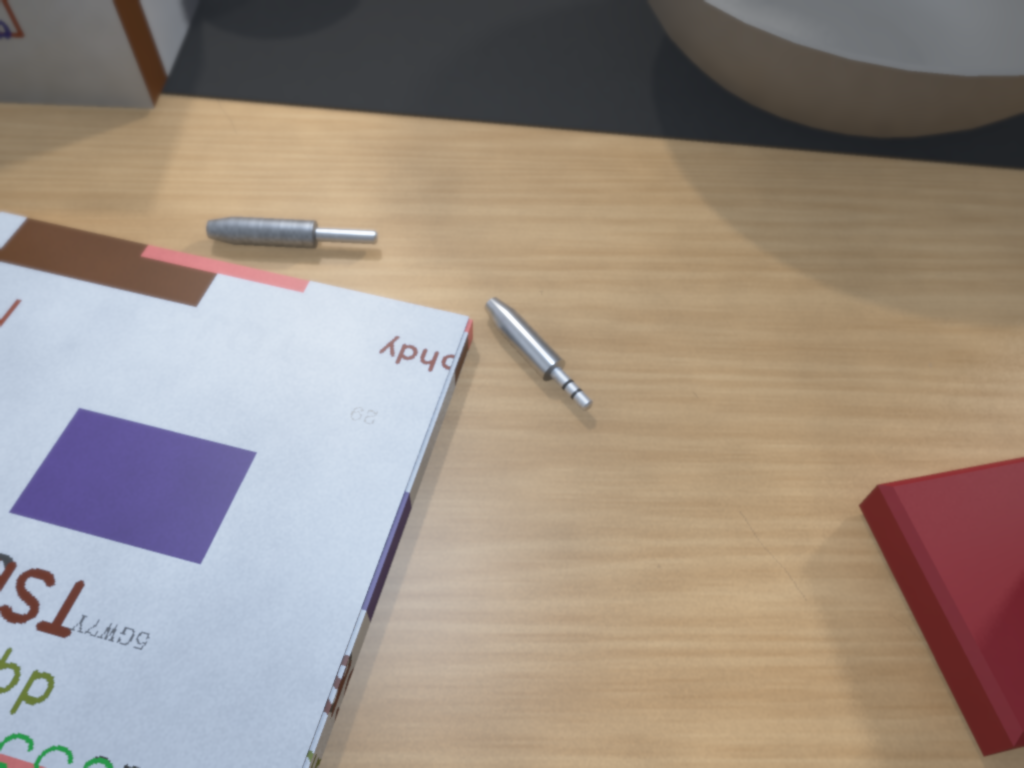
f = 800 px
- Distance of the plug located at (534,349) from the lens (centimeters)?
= 20.9
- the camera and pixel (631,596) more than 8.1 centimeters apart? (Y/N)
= Y
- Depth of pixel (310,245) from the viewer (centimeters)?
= 23.1
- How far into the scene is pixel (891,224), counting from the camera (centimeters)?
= 25.0
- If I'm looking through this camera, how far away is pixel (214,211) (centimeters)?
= 24.3
